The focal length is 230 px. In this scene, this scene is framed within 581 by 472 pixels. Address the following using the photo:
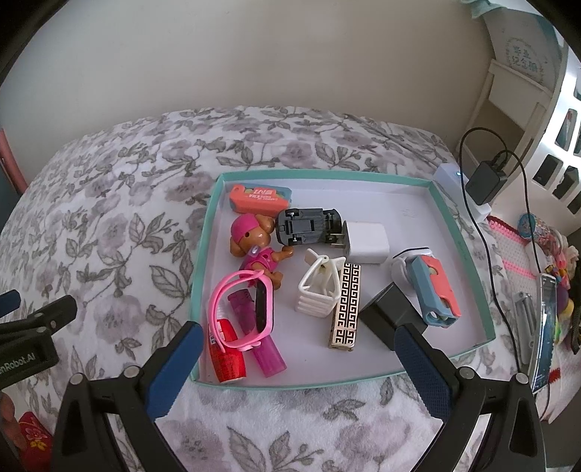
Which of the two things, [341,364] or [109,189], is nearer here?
[341,364]

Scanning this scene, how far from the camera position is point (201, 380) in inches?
6.16

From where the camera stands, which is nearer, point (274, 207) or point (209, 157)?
point (274, 207)

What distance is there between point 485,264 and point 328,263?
25.6 cm

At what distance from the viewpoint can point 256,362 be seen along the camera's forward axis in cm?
17.0

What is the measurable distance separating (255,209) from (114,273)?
194 mm

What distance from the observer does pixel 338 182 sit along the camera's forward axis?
0.945ft

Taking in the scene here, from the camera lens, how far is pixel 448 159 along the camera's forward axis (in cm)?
39.2

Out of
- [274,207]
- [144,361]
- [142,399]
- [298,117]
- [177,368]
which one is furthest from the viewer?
[298,117]

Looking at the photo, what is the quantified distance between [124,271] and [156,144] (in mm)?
289

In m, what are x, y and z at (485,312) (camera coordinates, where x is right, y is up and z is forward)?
(0.213, -0.078, 0.172)

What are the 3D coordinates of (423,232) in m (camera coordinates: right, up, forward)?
(0.171, 0.007, 0.261)

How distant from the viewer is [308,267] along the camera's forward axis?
8.98 inches

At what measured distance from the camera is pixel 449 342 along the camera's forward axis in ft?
0.582

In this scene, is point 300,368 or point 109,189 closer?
point 300,368

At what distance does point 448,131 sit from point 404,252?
0.518m

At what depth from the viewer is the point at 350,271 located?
207mm

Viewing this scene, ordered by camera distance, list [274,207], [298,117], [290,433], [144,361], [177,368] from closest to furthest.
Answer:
[177,368] < [290,433] < [144,361] < [274,207] < [298,117]

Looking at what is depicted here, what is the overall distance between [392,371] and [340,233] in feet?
0.489

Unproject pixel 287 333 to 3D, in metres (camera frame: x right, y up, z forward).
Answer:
(-0.003, -0.085, 0.188)

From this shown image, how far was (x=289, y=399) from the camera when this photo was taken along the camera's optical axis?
0.154m

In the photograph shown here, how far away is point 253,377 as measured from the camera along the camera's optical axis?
0.163m

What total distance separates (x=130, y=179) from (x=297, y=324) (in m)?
0.357
